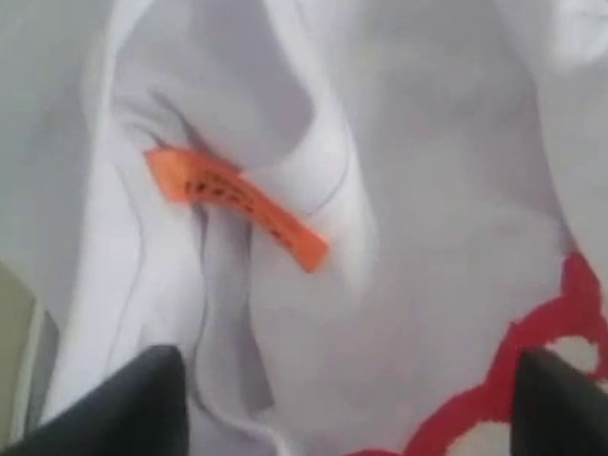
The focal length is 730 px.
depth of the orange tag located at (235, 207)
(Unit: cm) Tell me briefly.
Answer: I'd estimate 20.1 centimeters.
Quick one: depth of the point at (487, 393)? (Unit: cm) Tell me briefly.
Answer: 22.0 centimeters.
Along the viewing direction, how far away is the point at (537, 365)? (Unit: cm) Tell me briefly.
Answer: Roughly 10.6 centimeters from the viewpoint.
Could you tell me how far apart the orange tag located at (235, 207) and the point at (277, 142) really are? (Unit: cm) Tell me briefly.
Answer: Around 2.2 centimeters.
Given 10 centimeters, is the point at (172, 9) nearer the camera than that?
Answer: no
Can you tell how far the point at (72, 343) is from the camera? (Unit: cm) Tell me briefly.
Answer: About 16.7 centimeters from the camera.
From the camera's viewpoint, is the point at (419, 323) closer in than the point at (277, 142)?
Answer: no
